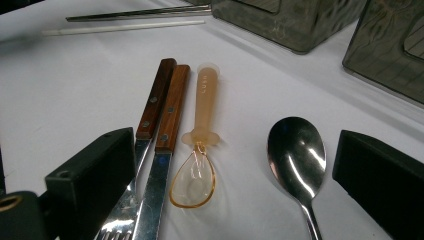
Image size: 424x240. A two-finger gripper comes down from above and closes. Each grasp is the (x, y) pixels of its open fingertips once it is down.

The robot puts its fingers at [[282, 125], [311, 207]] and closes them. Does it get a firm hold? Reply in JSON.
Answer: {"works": false, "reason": "slips"}

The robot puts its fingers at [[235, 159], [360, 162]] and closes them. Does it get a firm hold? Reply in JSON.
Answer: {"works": true}

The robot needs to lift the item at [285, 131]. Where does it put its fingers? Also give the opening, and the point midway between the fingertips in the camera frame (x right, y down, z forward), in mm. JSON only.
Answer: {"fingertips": [[248, 164], [343, 157]], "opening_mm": 57, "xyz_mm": [52, 25, 134]}

